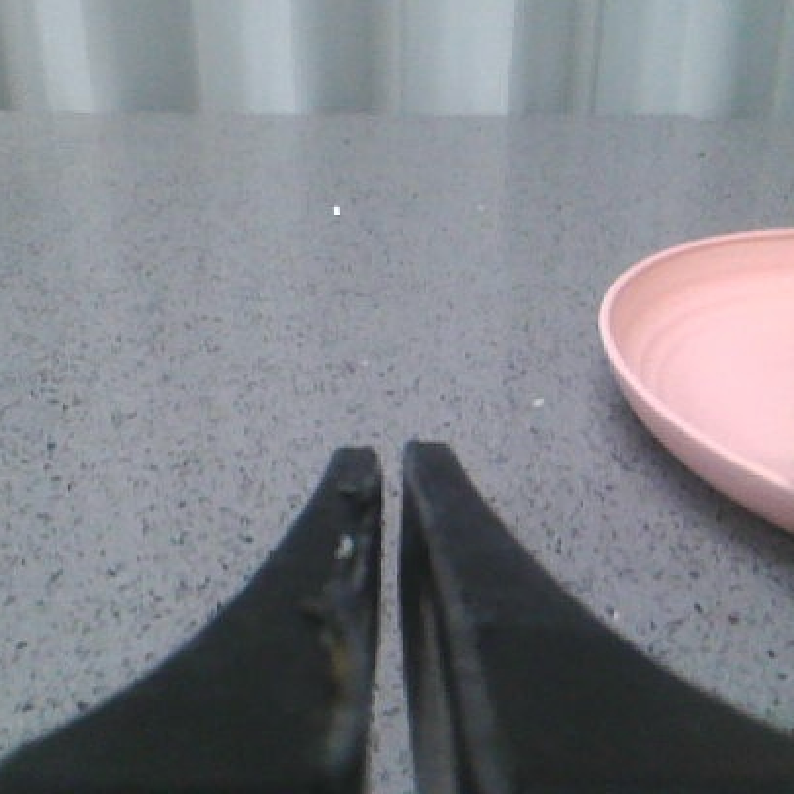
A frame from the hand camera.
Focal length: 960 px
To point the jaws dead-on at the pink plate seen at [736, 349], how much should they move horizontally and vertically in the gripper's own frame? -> Move 12.4 centimeters right and 6.6 centimeters down.
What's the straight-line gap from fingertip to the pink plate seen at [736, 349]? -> 25.0 centimeters, roughly.
